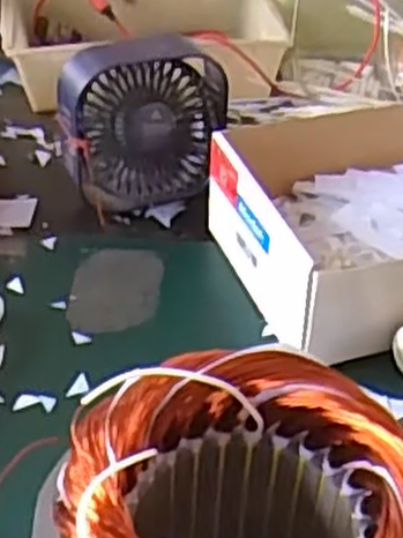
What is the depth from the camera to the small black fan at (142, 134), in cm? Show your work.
Opposite edges: (142, 37), (142, 208)
Real size across the line of sight ≈ 12.5 cm
Size in pixels = 208 − 37 = 171 px
Focal length ≈ 910 px
Depth = focal length × real size ÷ size in pixels = 910 × 12.5 ÷ 171 = 66.5 cm
